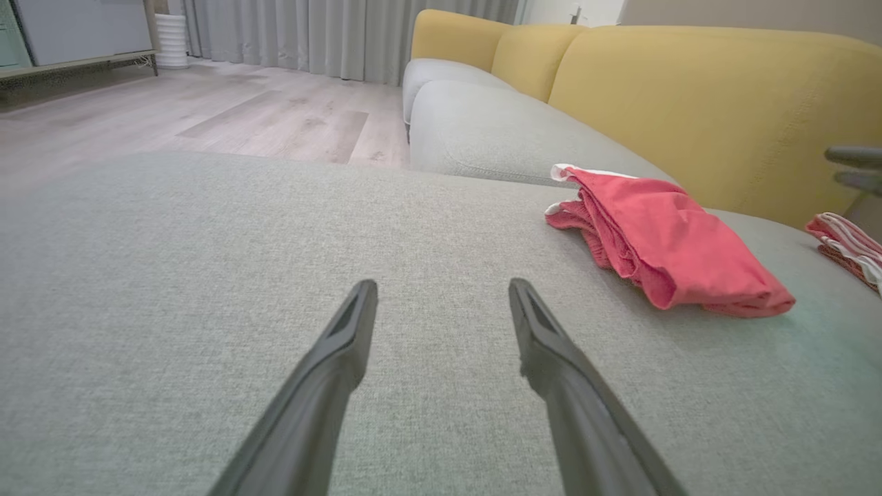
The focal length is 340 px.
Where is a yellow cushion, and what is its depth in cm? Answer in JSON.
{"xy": [531, 49], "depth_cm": 180.2}
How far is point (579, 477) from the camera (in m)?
0.062
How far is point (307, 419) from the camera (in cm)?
6.2
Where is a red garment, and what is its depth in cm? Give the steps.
Position in the image: (669, 246)
Edge pixels: (555, 166), (764, 316)
Size in pixels = √((764 - 555)² + (316 - 166)²) = 257 px
Real size ≈ 20.4 cm
Depth = focal length × real size / size in pixels = 340 × 20.4 / 257 = 27.0 cm
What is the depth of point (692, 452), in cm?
16.5
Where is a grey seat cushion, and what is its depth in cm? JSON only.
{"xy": [185, 257], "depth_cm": 21.6}
